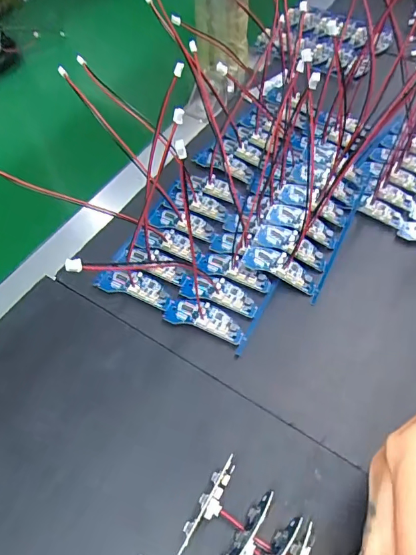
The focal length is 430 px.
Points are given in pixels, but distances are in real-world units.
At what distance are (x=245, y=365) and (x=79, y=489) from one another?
0.459 feet

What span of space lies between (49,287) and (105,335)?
7.2 centimetres

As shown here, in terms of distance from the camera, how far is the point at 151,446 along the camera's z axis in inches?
11.95

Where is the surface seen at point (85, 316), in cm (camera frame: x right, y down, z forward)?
(-10.1, 3.2, 35.7)

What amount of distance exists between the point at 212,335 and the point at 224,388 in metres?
0.04

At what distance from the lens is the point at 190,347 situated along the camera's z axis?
1.107 feet

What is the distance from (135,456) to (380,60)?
1.747 ft

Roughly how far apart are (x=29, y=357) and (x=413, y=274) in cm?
33.2

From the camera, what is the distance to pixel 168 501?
282mm

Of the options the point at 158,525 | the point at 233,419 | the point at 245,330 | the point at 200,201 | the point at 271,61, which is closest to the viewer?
the point at 158,525

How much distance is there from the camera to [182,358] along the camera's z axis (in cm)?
33.4

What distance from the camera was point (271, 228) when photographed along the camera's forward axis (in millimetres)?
375

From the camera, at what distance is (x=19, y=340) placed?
346 millimetres

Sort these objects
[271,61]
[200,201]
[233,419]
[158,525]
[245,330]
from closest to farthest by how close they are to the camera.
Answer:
1. [158,525]
2. [233,419]
3. [245,330]
4. [200,201]
5. [271,61]

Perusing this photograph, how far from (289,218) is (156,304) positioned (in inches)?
5.54

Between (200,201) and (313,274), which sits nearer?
(313,274)

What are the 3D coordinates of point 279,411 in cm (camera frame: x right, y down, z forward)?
(5.1, 9.5, 30.8)

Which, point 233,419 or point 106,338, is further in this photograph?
point 106,338

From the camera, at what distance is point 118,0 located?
2.660 ft

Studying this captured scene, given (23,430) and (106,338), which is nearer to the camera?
(23,430)

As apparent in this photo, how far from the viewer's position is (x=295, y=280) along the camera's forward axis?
0.36 meters

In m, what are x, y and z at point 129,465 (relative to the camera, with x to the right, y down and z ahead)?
(-0.053, 0.127, 0.297)

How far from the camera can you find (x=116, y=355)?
34.0 centimetres
